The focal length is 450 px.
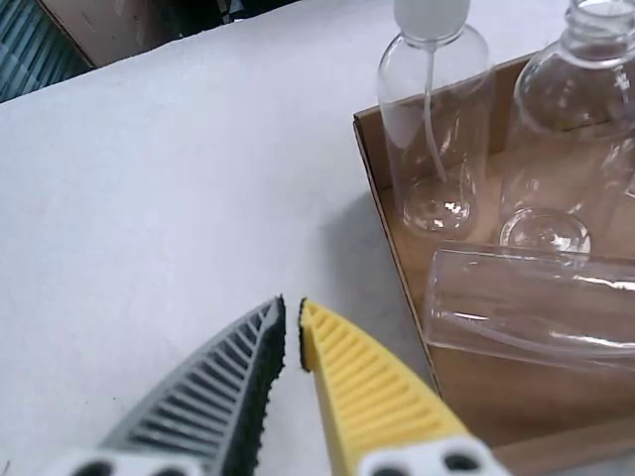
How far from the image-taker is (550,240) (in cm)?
21.0

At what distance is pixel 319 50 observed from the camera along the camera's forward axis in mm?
384

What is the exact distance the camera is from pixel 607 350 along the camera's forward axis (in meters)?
0.178

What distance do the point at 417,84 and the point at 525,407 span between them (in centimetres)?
13.1

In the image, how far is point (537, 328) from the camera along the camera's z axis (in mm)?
190

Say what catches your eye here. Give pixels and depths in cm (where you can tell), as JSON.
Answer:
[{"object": "cardboard box", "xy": [382, 199]}, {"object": "capped bottle", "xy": [433, 118], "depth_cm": 16.1}, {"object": "table", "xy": [149, 199], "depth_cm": 32.4}]

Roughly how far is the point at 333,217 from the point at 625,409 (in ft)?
0.542

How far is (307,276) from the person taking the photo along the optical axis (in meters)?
0.248

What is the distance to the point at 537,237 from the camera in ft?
0.695

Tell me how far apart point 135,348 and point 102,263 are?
3.06 inches

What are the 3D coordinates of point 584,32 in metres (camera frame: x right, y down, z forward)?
(0.081, -0.063, 0.136)

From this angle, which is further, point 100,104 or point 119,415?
point 100,104

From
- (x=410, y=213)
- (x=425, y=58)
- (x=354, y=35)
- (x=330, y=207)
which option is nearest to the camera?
(x=425, y=58)

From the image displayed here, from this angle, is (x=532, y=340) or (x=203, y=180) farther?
(x=203, y=180)

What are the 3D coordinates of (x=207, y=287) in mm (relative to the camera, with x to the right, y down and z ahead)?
(-64, 28, 261)

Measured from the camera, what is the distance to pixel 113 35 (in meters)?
1.204

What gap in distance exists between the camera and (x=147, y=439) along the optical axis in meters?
0.083

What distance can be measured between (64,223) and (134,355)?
145mm
